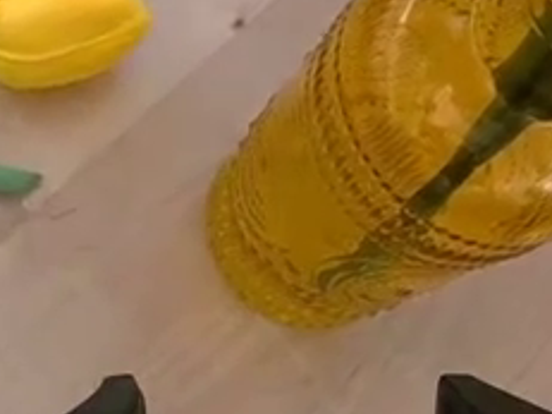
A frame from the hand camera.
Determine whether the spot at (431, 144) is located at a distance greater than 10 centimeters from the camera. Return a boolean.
true

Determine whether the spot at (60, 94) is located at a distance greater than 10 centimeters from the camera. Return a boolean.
true

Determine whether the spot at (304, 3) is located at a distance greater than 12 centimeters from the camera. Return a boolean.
true

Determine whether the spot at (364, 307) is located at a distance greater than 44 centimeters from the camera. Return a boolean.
false

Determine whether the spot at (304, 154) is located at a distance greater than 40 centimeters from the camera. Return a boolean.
false

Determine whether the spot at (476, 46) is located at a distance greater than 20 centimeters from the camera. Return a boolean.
false

